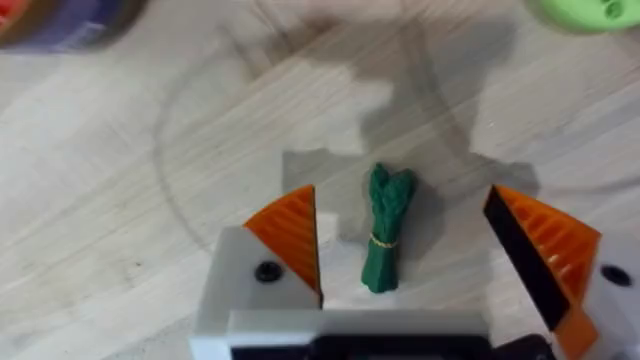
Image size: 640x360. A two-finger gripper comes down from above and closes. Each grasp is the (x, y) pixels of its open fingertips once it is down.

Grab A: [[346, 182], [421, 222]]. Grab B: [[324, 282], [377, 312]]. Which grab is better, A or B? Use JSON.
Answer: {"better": "A", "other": "misses"}

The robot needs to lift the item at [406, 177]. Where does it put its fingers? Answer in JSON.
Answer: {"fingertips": [[357, 222], [412, 231]]}

